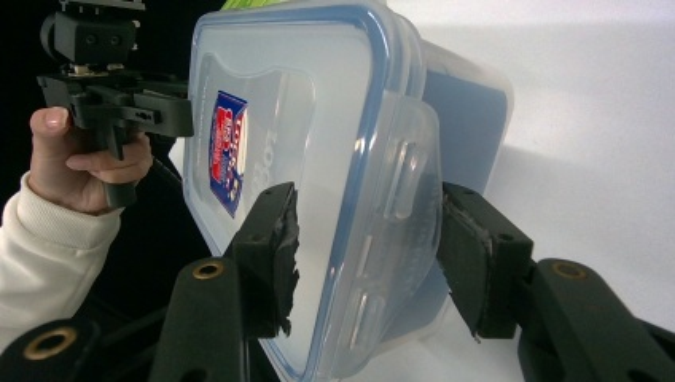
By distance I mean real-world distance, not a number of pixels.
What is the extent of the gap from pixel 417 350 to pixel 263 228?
4.42 inches

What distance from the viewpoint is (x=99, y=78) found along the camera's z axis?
25.1cm

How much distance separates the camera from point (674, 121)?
0.12 m

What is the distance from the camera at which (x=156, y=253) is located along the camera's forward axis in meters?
1.36

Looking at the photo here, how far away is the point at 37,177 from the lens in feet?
0.90

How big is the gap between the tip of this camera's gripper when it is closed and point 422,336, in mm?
75

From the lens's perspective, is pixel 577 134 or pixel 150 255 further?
pixel 150 255

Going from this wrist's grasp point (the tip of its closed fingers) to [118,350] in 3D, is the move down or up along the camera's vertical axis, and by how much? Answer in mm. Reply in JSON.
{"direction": "down", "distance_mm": 20}

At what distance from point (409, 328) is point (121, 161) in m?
0.25

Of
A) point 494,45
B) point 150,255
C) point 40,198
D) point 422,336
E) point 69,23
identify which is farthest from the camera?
point 150,255

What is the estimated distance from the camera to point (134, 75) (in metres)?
0.26

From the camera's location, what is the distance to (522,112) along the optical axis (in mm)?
157

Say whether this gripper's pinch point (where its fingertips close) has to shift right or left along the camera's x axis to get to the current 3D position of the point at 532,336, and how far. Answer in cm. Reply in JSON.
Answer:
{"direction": "right", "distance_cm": 2.9}

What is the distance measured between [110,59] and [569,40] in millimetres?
301

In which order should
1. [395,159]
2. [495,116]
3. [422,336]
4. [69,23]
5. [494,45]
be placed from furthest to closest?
1. [69,23]
2. [494,45]
3. [422,336]
4. [495,116]
5. [395,159]

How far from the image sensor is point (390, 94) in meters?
0.07

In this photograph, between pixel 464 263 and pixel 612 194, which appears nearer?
pixel 464 263

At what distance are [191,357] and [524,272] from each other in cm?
6.4

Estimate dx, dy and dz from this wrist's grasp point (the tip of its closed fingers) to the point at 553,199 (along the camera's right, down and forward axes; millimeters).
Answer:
(77, -3, 24)

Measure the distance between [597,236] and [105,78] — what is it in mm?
309

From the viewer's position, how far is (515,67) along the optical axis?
0.551ft

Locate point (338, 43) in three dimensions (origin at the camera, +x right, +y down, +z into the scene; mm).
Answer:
(0, -38, 89)

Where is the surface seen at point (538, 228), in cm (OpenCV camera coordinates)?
(8.0, 1.5, 13.6)

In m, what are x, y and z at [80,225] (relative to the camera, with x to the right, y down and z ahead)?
(-0.228, 0.031, 0.306)

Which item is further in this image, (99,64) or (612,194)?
(99,64)

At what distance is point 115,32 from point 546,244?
310 millimetres

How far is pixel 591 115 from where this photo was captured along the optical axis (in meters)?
0.14
